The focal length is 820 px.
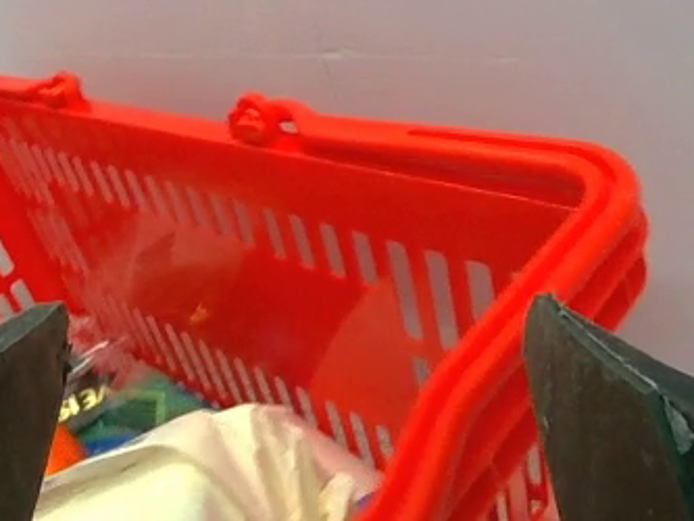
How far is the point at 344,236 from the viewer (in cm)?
27.5

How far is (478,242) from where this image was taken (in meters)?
0.234

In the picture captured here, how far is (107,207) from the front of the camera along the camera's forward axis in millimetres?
401

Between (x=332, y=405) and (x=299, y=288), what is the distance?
62mm

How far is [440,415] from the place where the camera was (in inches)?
5.92

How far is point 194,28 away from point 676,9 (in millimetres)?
213

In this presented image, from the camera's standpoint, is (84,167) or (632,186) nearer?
(632,186)

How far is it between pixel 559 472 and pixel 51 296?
1.497 ft

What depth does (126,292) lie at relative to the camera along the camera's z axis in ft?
1.478

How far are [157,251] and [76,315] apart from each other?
0.576 ft

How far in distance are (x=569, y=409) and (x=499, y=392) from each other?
0.109 ft

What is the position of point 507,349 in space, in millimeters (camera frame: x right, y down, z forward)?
(31, 17, 161)

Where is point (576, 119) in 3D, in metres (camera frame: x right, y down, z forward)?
(0.076, -0.047, 0.274)

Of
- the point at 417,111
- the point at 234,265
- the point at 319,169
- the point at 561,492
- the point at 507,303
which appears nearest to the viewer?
the point at 561,492

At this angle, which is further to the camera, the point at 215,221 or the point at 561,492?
the point at 215,221

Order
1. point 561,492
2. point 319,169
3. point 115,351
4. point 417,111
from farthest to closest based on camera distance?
point 115,351, point 417,111, point 319,169, point 561,492

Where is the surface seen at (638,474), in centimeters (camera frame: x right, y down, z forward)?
(3.5, 2.6, 10.2)

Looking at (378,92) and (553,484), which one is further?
(378,92)

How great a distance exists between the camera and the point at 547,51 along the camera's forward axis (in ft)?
0.864

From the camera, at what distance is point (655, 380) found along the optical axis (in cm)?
10.8

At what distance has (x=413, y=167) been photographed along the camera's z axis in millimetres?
236

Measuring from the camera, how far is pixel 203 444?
0.210m

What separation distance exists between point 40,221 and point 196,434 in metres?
0.315
